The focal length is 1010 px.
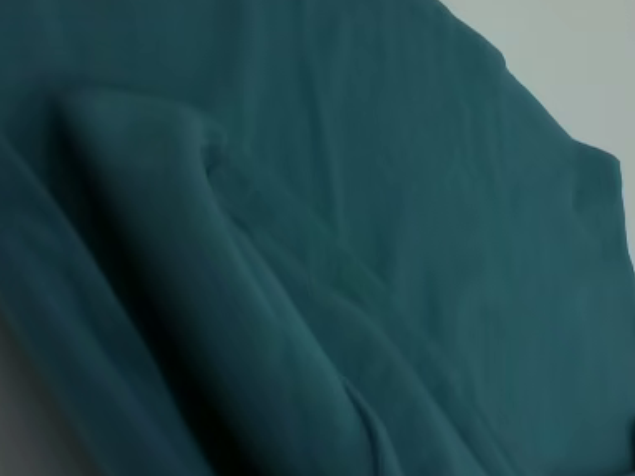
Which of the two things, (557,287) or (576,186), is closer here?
(557,287)

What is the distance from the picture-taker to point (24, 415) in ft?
0.719

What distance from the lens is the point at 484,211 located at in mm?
489

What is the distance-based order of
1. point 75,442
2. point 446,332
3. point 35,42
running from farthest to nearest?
point 446,332 > point 35,42 > point 75,442

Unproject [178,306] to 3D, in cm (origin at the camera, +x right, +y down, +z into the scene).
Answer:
(-3.5, 1.7, 25.6)

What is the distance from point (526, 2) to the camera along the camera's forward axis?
2.302 feet

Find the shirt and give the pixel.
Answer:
(274, 287)

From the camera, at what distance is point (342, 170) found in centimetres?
38.3

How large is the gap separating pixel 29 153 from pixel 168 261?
4.3cm

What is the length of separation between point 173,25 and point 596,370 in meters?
0.316

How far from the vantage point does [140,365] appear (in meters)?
0.243

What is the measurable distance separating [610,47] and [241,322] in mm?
697

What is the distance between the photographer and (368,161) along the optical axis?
15.92 inches

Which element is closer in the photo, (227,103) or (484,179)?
(227,103)

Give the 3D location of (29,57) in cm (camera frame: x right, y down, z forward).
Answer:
(-7.5, -4.7, 26.4)

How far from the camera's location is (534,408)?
17.66 inches

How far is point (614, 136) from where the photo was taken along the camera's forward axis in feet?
2.529

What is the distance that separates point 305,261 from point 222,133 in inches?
1.94
